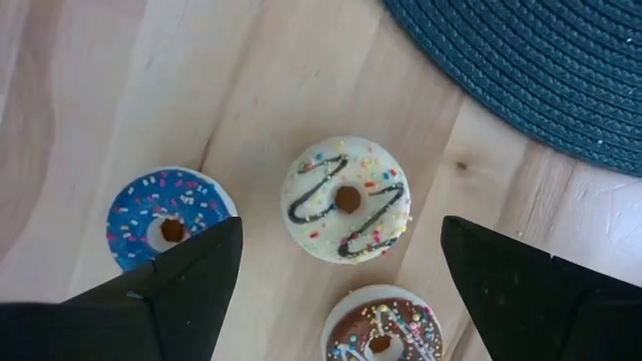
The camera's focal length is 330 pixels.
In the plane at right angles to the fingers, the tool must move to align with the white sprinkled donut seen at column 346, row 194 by 0 mm to the left and 6 mm up.
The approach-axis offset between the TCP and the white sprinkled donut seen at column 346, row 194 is 21 mm.
